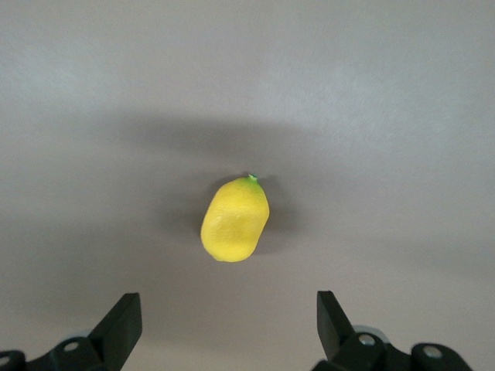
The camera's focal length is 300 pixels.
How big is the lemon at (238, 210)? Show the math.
Physical size: about 9.2 cm
Opposite edges: (218, 259), (254, 175)
Size in the image = sqrt((254 - 218)^2 + (259 - 175)^2) = 91 px
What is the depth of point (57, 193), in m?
0.35
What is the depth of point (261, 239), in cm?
33.5
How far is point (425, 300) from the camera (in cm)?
33.2
